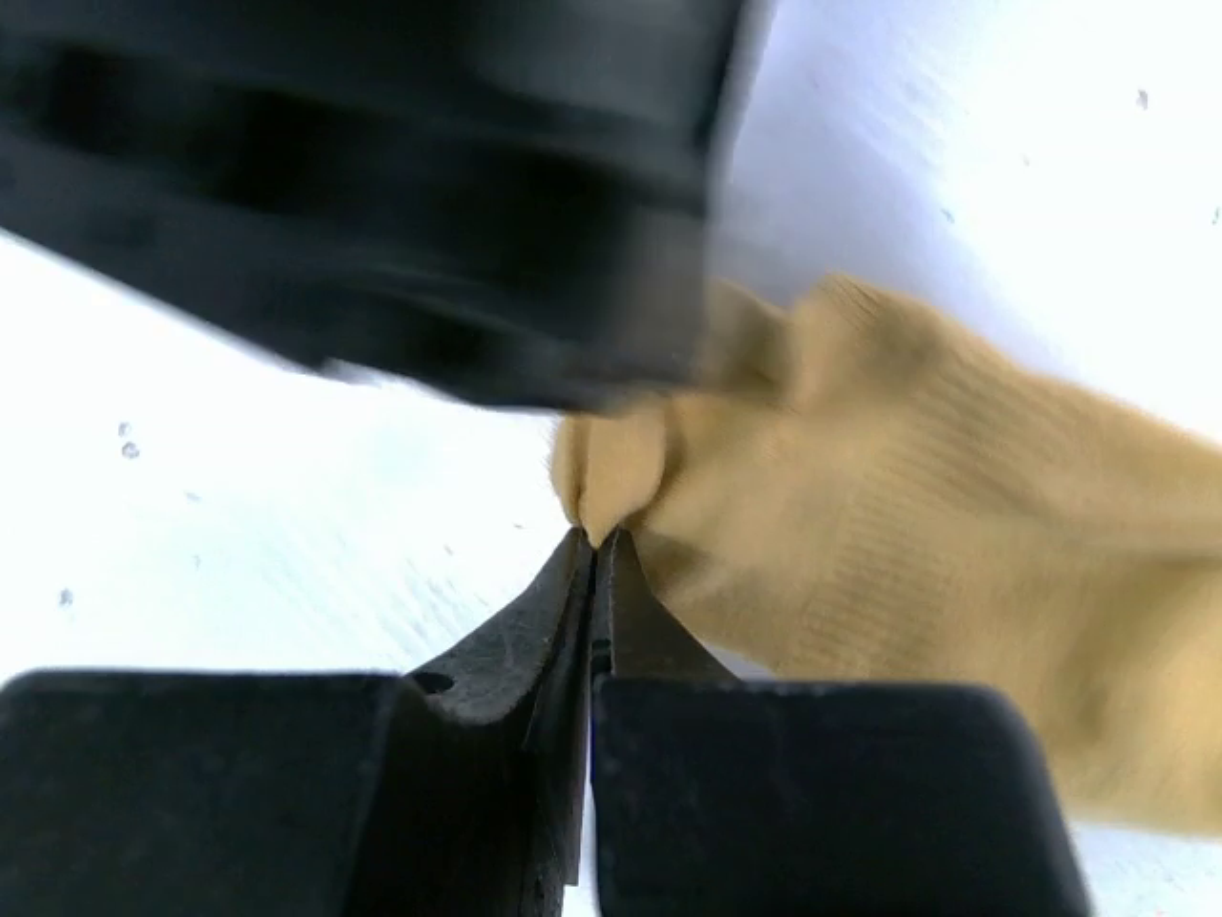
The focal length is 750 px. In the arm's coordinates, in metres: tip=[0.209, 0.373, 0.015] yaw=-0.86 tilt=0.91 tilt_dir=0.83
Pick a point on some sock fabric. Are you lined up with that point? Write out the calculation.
Sock fabric: pixel (875, 501)
Going straight down, the gripper lands at: (603, 546)
Gap right in the picture ~ 0.053 m
Gap up in the picture ~ 0.010 m
Picture right, in the arm's axes = (cos(yaw), sin(yaw)) = (cos(-0.86), sin(-0.86)) = (0.652, -0.758)
Picture up, in the arm's axes = (-sin(yaw), cos(yaw)) = (0.758, 0.652)
Move = gap right * picture right + gap up * picture up = 0.053 * (0.652, -0.758) + 0.010 * (0.758, 0.652) = (0.042, -0.034) m
Goal = tip + move = (0.209, 0.373) + (0.042, -0.034) = (0.251, 0.339) m
Length of the move = sqrt(0.042**2 + (-0.034)**2) = 0.054 m
Lined up (within 0.02 m)? 0.054 >= 0.02, so no
